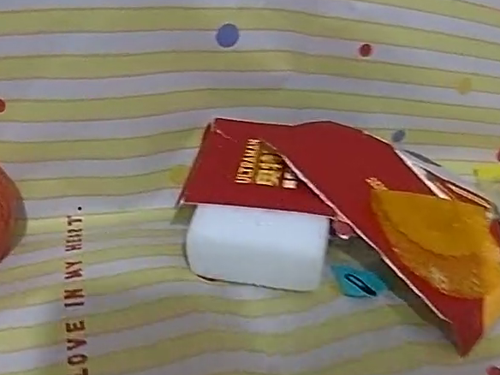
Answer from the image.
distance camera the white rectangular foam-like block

I'd estimate 26.0 centimetres.

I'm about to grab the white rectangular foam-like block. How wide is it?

Approximately 3.8 centimetres.

